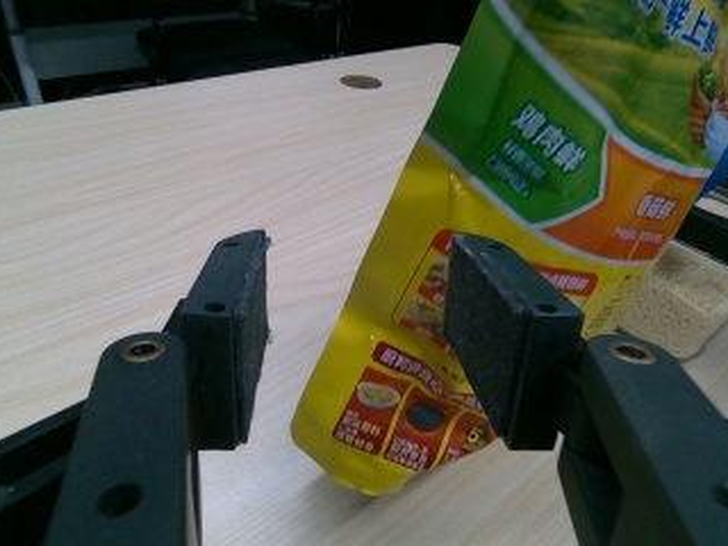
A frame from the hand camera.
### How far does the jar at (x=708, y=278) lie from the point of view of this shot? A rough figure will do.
Roughly 252 mm.

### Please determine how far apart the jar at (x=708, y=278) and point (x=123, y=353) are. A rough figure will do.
Looks like 272 mm.

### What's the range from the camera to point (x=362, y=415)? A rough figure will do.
Around 154 mm.

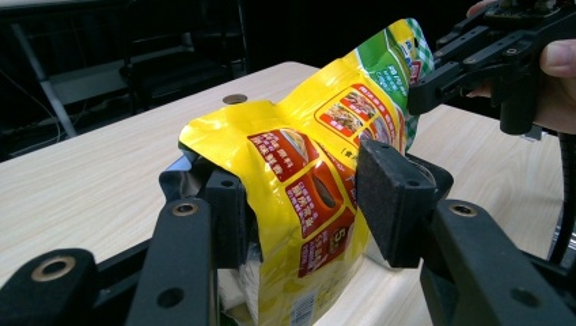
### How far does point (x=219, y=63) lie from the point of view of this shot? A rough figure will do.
Roughly 1432 mm.

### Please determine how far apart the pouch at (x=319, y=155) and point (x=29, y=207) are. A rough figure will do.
Looks like 410 mm.

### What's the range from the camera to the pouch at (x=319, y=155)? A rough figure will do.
Around 104 mm.

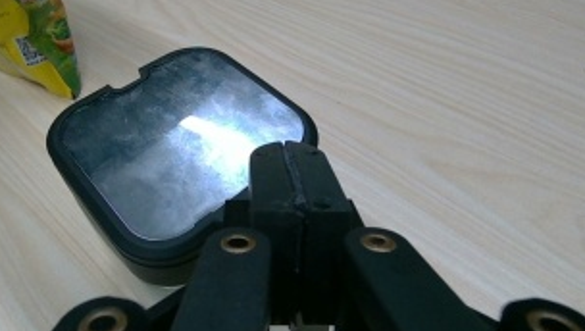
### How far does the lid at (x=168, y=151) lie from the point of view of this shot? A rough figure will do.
Roughly 127 mm.

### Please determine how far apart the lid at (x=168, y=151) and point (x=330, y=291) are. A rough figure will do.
Looks like 71 mm.

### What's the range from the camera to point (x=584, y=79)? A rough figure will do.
Around 302 mm.

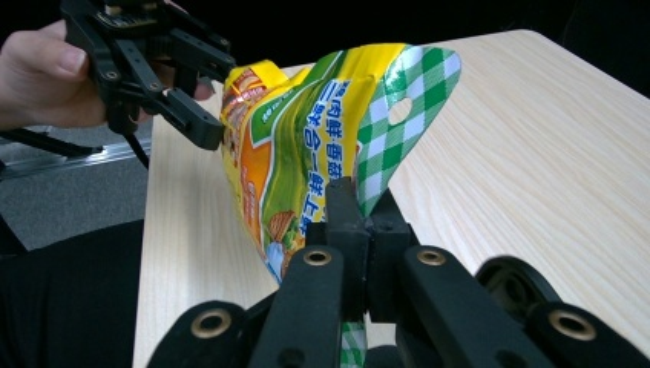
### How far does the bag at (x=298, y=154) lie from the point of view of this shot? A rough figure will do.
Roughly 127 mm.

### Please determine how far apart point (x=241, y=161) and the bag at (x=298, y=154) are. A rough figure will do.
Looks like 62 mm.

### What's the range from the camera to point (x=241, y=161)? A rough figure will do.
Around 178 mm.

